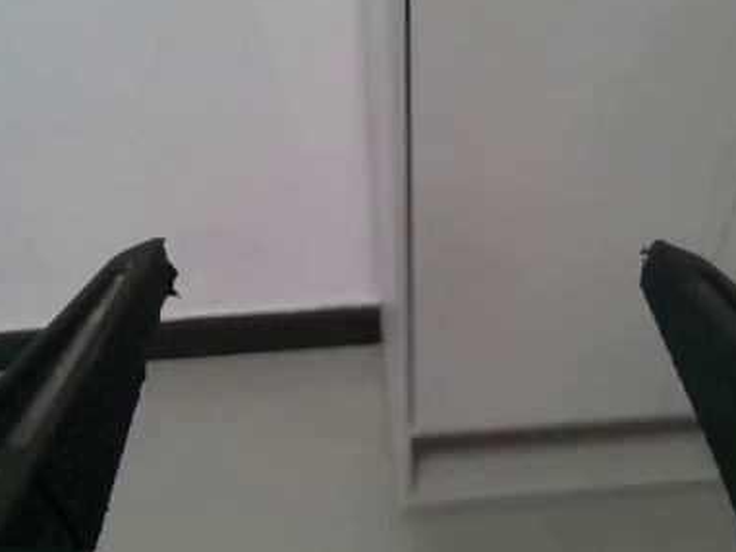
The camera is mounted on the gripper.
the depth at the point at (371, 379) in cm? Around 91.0 centimetres
What's the camera depth reading for the point at (481, 275) in cm? Around 54.1 centimetres
which one closer to camera, the point at (225, 244) or the point at (449, 161)? The point at (449, 161)
The point at (526, 145) — depth in cm? Around 46.9 centimetres
How far does the camera sit from the point at (688, 147) in cm? Around 48.3 centimetres
